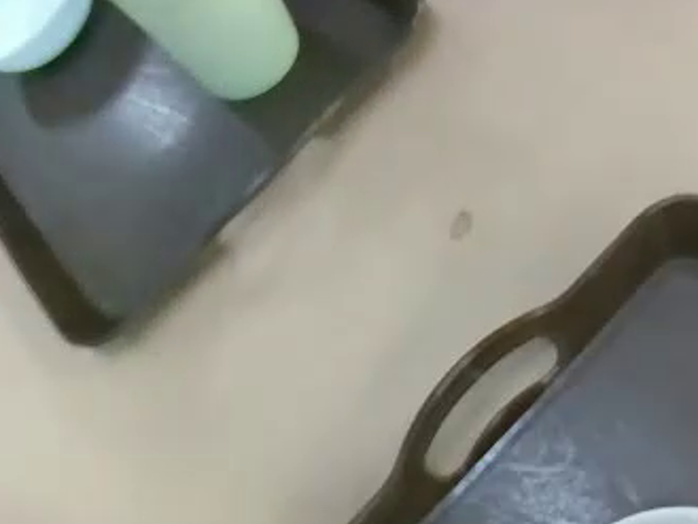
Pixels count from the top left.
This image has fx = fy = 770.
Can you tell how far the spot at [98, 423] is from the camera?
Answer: about 42.7 cm
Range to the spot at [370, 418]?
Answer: about 37.5 cm
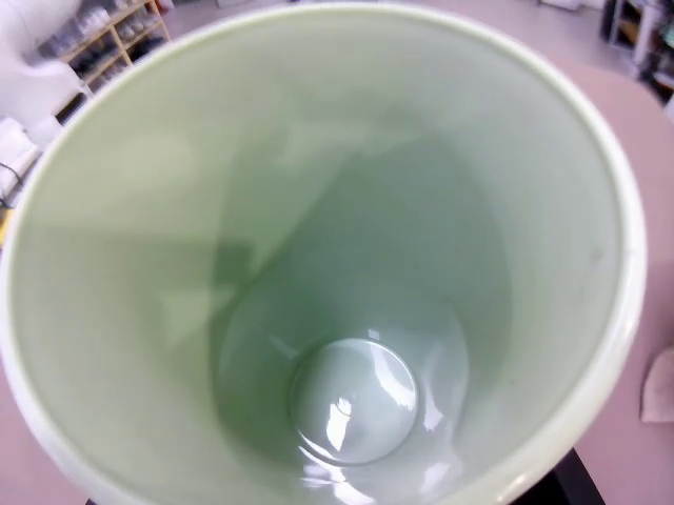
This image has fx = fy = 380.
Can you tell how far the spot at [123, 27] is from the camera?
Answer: about 216.6 cm
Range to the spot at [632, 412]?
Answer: about 15.8 cm
